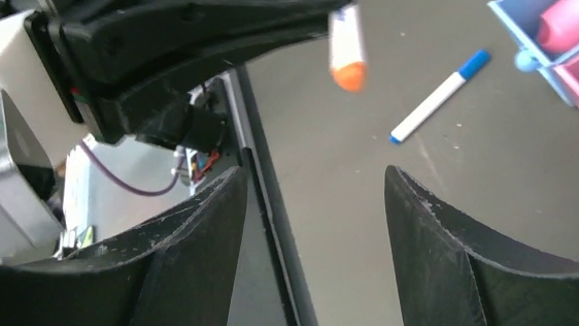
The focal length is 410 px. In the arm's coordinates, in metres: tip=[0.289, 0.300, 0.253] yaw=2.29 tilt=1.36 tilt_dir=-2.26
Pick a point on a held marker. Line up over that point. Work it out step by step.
Held marker: pixel (346, 39)
Spot straight below the gripper: (500, 244)
Gap right in the image ≈ 0.011 m (measured parallel to the ground, though from here the point appears left of the landing spot)
Gap up in the image ≈ 0.060 m
Image right, in the arm's axes = (cos(yaw), sin(yaw)) = (cos(2.29), sin(2.29)) = (-0.659, 0.752)
Image up, in the arm's axes = (-sin(yaw), cos(yaw)) = (-0.752, -0.659)
Move = gap right * image right + gap up * image up = 0.011 * (-0.659, 0.752) + 0.060 * (-0.752, -0.659) = (-0.052, -0.031) m
Goal = tip + move = (0.289, 0.300) + (-0.052, -0.031) = (0.237, 0.269) m
Length of the move = sqrt((-0.052)^2 + (-0.031)^2) = 0.061 m
Already lined up (within 0.02 m)? 0.061 >= 0.02, so no
